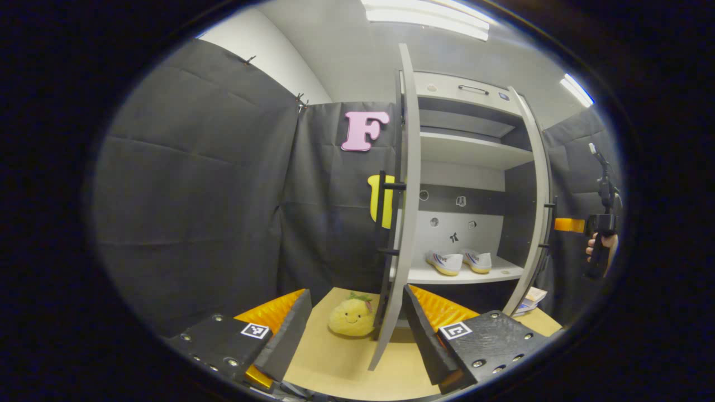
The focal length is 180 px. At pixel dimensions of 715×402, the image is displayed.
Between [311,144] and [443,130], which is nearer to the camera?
[443,130]

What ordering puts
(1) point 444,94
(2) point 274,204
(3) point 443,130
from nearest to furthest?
(1) point 444,94
(3) point 443,130
(2) point 274,204

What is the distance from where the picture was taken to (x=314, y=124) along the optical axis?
1073 mm

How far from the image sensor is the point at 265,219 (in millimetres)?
881

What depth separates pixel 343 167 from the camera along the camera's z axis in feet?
3.37

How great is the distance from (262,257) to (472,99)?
123.7 centimetres

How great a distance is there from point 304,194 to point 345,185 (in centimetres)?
24.8

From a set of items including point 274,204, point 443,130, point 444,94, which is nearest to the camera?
point 444,94

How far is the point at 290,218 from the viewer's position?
100.4 centimetres

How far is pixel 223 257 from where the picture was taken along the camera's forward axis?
0.61m

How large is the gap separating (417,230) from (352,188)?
1.506ft

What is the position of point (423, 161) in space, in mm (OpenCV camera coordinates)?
(292, -207, 729)

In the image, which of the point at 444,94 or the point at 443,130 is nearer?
the point at 444,94

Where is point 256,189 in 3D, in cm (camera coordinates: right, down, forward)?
(-53.0, -7.9, 82.5)

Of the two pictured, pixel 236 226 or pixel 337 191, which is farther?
pixel 337 191

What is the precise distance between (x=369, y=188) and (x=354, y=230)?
28.4 cm

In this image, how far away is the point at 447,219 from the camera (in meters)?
0.70

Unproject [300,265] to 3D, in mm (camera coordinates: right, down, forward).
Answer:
(-336, 422, 962)

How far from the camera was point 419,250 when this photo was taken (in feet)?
2.40

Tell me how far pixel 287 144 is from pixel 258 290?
1020 mm

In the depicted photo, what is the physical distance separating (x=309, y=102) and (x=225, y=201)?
1.05 metres

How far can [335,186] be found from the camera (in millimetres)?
1027

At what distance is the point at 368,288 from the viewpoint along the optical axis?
38.09 inches
